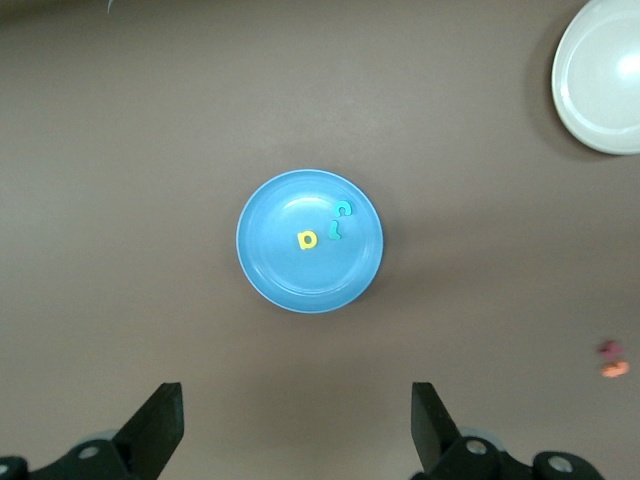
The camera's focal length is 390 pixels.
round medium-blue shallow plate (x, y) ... 300,286
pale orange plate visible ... no
